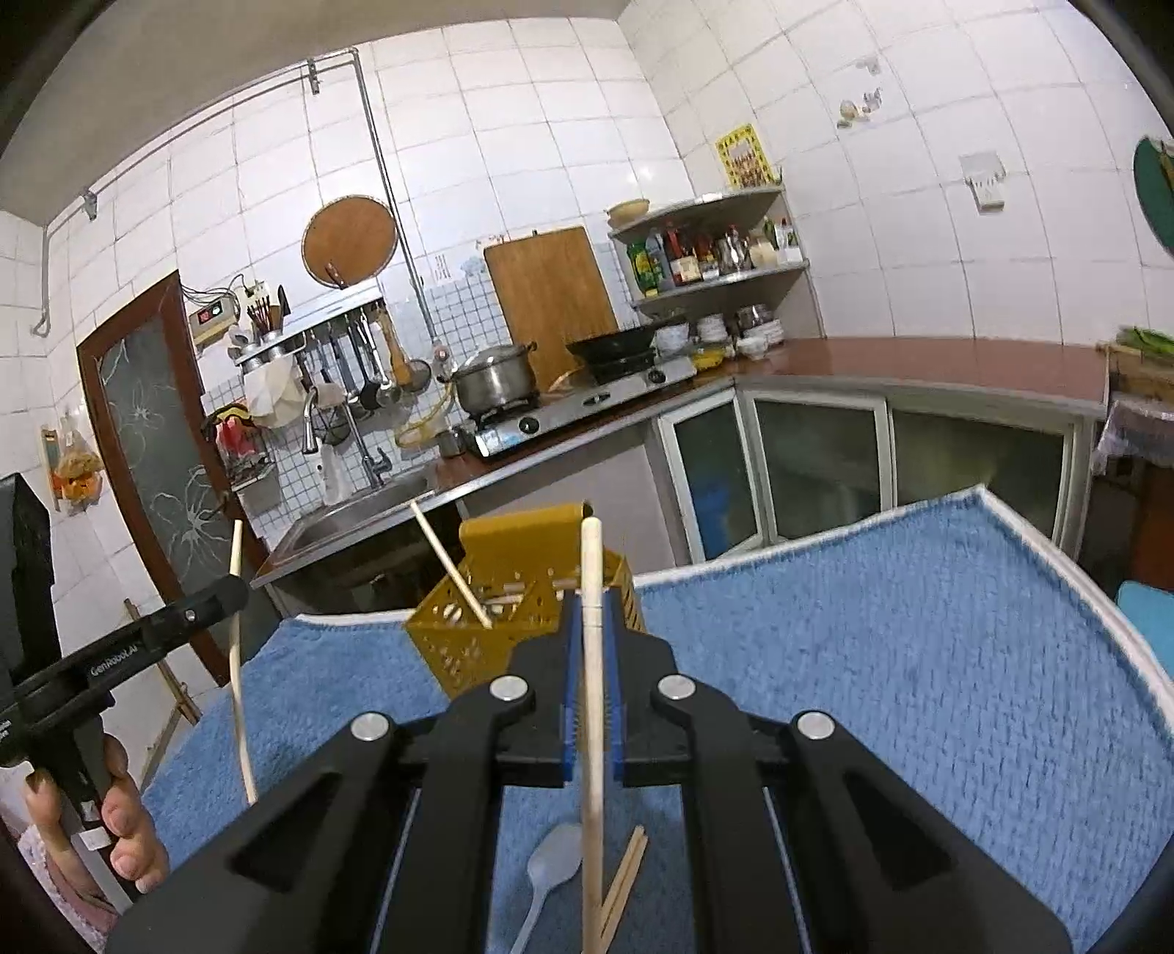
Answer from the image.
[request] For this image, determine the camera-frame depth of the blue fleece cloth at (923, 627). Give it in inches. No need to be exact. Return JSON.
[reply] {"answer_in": 11}
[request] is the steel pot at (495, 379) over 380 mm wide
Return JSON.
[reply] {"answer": false}
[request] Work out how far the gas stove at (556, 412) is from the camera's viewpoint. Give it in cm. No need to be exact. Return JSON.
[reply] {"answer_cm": 122}
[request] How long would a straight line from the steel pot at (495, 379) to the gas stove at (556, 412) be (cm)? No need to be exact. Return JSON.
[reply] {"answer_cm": 21}
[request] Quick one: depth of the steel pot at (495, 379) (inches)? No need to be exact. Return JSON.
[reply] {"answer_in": 49}
